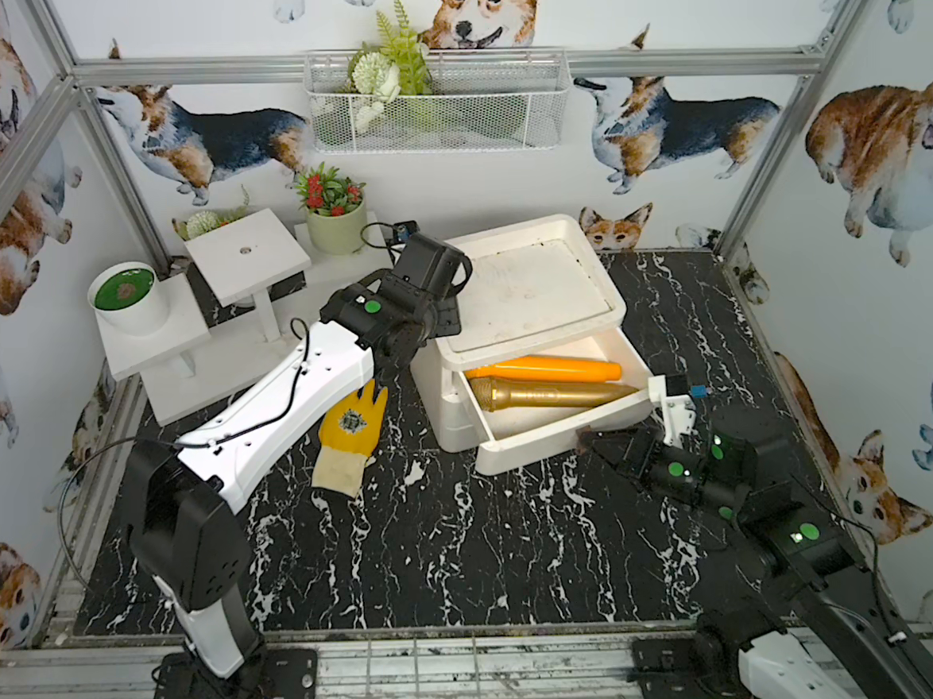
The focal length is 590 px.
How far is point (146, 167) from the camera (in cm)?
109.8
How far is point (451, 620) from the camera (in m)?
0.801
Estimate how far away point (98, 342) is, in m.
0.918
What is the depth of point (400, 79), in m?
0.824
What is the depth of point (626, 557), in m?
0.857
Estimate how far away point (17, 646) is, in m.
0.816
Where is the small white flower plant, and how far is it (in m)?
(199, 222), 1.069 m
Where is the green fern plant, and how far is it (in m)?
(398, 63), 0.825 m
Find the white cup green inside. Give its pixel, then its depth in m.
(130, 295), 0.869 m
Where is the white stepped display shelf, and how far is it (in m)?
(176, 364), 1.005 m
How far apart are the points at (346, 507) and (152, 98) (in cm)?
74.1
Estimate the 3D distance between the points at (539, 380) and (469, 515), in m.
0.240
